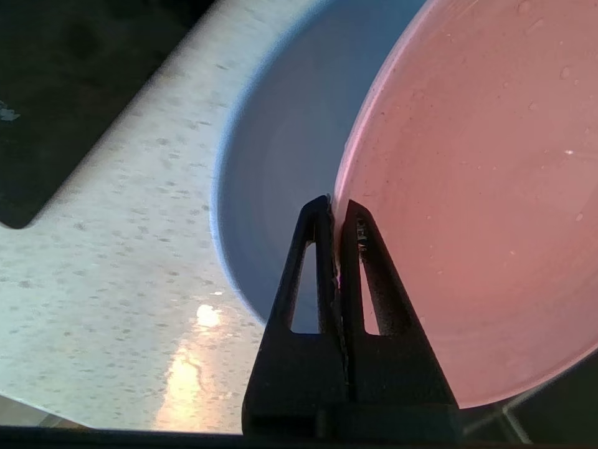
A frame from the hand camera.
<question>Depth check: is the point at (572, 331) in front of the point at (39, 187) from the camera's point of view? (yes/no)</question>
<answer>no</answer>
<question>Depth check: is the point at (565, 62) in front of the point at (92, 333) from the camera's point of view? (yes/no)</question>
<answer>yes</answer>
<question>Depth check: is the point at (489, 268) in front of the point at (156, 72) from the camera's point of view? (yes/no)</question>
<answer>no</answer>
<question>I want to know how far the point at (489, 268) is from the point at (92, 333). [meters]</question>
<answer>0.204 m</answer>
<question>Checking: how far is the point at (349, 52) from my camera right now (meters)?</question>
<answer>0.174 m</answer>
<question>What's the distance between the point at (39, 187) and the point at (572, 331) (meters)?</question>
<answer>0.257 m</answer>
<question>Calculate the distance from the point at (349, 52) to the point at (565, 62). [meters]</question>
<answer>0.081 m</answer>
